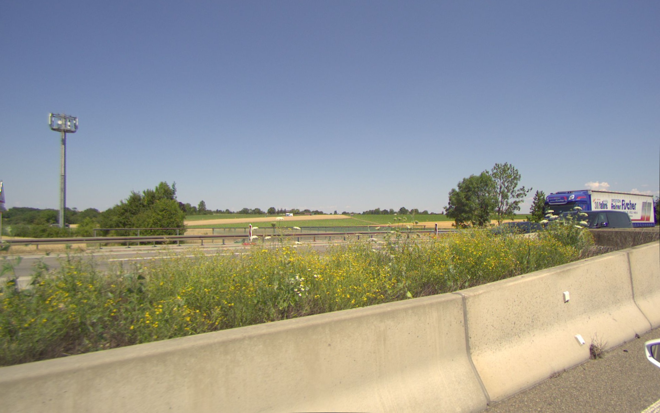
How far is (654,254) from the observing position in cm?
536

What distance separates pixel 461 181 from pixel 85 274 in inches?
1505

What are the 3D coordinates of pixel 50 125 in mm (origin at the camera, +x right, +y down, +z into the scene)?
(-57062, -16226, 68547)

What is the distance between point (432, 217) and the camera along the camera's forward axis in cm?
3099

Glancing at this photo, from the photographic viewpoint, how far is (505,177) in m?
42.9

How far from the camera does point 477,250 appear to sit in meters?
4.16

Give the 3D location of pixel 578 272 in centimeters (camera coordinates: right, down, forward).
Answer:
(288, 71, 397)

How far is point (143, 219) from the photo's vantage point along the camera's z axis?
33.0 meters

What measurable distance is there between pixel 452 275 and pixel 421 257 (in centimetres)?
50

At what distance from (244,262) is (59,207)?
85862 mm

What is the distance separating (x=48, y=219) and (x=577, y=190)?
89.1m

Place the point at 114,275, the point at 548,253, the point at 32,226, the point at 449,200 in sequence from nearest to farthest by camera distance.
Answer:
1. the point at 548,253
2. the point at 114,275
3. the point at 449,200
4. the point at 32,226

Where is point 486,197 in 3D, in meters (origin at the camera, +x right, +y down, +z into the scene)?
(17.57, -1.25, 38.66)

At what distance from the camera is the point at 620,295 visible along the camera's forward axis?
4585mm

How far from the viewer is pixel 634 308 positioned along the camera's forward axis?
14.9ft

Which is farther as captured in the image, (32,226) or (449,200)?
(32,226)

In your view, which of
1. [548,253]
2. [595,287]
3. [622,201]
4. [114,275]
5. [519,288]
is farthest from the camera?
[622,201]

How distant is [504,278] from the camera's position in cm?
365

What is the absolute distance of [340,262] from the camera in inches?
128

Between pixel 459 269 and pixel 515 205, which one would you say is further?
pixel 515 205

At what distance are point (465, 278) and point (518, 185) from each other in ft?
142

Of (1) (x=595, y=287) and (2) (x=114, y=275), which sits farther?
(2) (x=114, y=275)

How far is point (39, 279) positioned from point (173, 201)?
28619 millimetres
